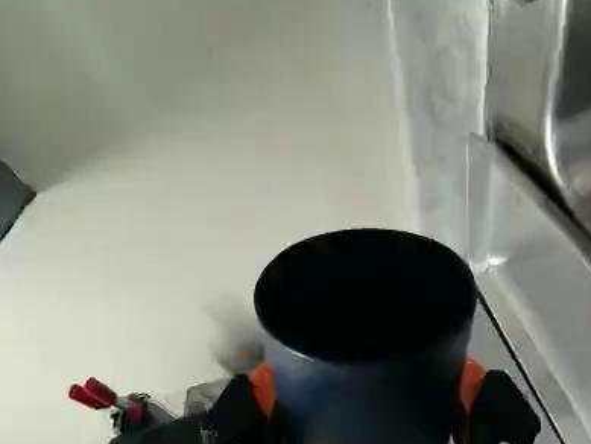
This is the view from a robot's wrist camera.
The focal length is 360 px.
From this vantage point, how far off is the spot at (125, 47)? 41 cm
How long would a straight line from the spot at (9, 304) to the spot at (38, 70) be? 36 cm
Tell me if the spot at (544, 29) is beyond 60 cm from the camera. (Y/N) N
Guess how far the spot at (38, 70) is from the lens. 42 cm
